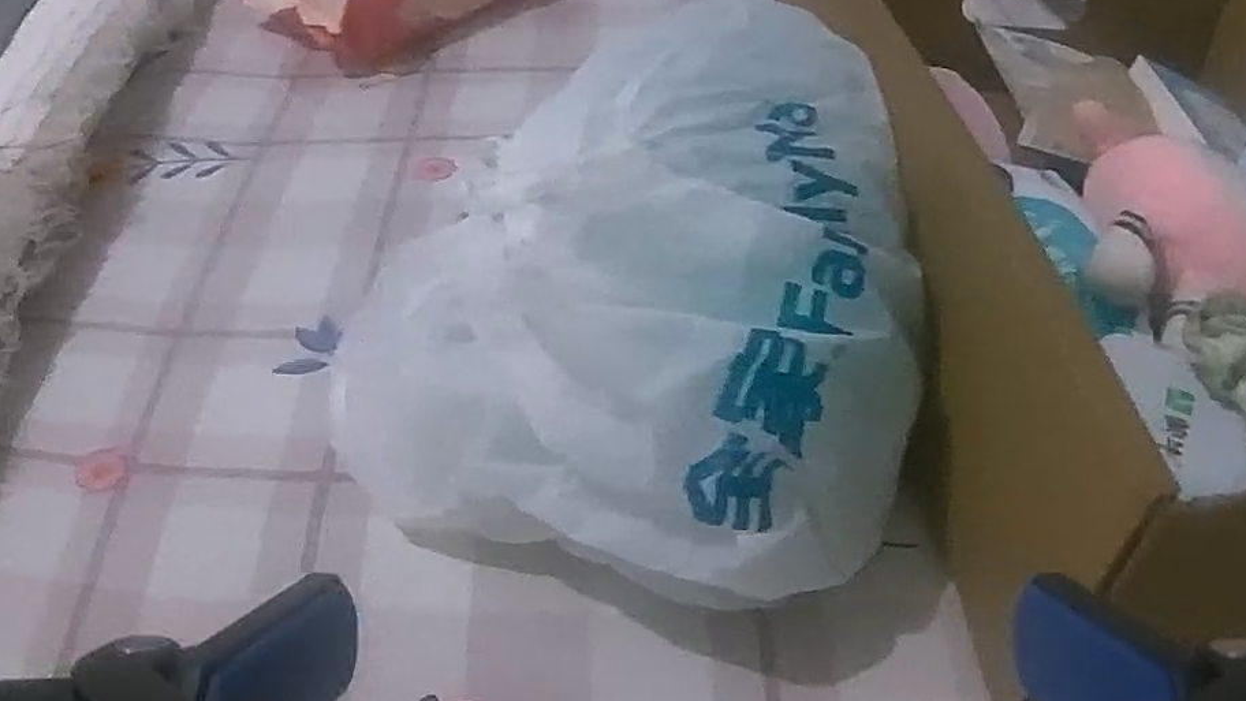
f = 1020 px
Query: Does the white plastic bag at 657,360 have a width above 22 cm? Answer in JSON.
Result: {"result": false}
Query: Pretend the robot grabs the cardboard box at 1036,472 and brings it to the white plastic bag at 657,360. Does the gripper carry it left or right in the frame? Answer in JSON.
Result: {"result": "left"}
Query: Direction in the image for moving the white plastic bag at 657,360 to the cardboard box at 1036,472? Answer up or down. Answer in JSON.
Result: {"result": "down"}
